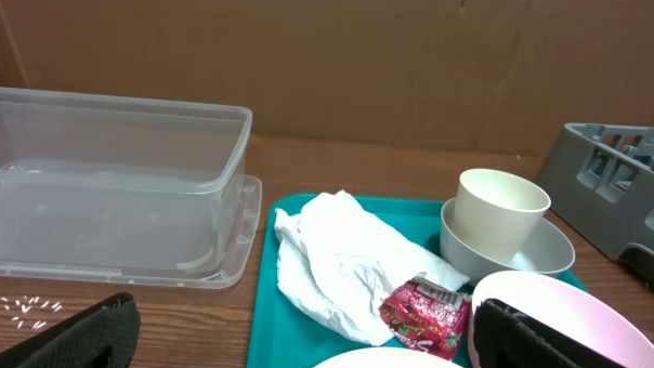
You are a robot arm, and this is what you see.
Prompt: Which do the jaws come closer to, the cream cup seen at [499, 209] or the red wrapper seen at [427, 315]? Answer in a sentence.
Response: The red wrapper — that one's closer.

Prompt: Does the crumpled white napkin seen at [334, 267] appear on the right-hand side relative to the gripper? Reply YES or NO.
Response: YES

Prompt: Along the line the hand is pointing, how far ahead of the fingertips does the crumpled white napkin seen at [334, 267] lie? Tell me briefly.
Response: 17.4 centimetres or so.

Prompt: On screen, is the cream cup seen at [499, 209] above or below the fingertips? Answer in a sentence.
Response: In the picture, the cream cup seen at [499, 209] is above the fingertips.

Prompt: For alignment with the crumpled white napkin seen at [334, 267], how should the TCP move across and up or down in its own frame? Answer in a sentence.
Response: It's 2.2 centimetres to the right and 12.4 centimetres down.

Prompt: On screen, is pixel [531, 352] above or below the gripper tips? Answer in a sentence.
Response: Pixel [531, 352] appears below the gripper tips in the camera image.

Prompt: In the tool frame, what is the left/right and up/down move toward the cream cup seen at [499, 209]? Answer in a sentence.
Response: The sideways and vertical offset from the gripper's axis to the cream cup seen at [499, 209] is 16.0 centimetres to the right and 7.2 centimetres down.

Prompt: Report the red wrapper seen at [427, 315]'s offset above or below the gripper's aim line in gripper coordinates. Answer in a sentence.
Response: The up/down move of the end effector in its own frame that lines it up with the red wrapper seen at [427, 315] is 13.0 centimetres down.

